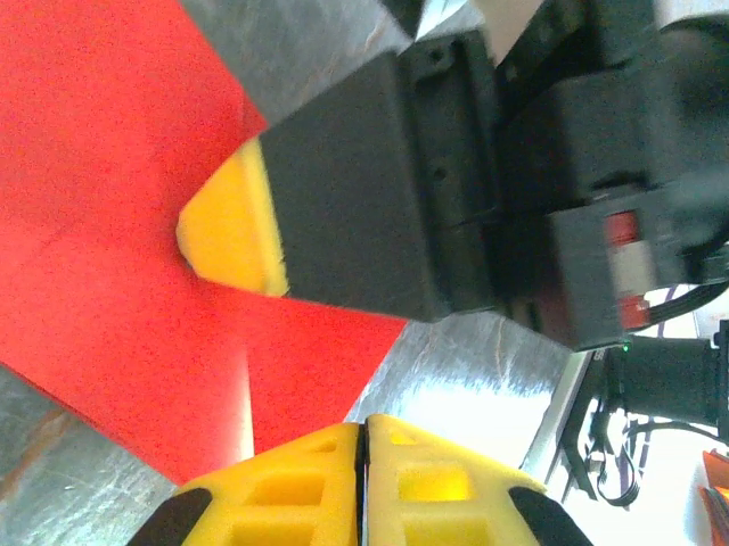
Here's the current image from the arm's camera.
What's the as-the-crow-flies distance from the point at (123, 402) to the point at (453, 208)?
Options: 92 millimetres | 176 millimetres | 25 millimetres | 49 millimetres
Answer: 92 millimetres
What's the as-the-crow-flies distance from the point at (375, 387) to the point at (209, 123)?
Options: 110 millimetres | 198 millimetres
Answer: 110 millimetres
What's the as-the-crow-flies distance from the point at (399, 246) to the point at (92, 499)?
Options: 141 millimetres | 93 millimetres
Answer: 93 millimetres
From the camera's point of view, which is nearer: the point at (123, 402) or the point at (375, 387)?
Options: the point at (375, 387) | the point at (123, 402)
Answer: the point at (123, 402)
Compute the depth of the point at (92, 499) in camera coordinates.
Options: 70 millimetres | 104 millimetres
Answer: 104 millimetres
